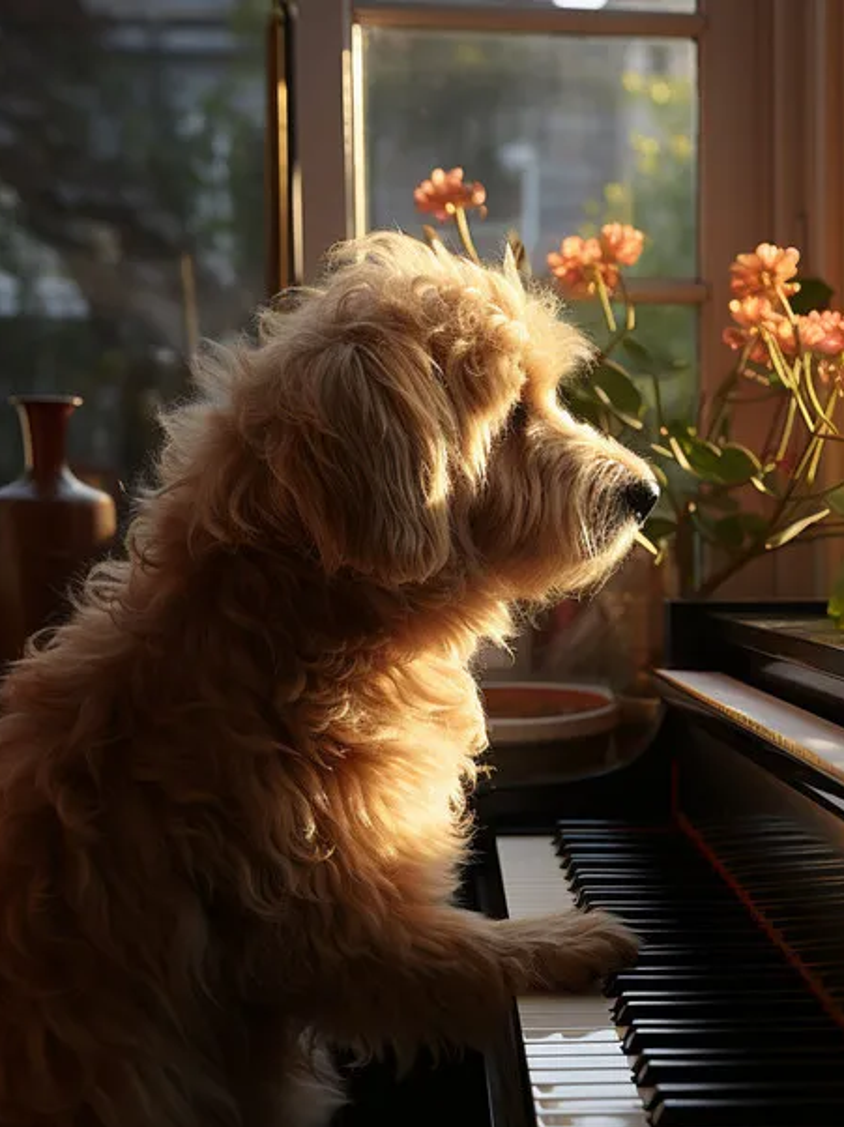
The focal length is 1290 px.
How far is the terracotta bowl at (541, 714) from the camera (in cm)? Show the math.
Edge pixels: (486, 715), (617, 706)
Real size ≈ 21.5 cm
Size in pixels = √((617 - 486)² + (715 - 706)²) = 131 px
Depth = focal length × real size / size in pixels = 1290 × 21.5 / 131 = 211.7 cm
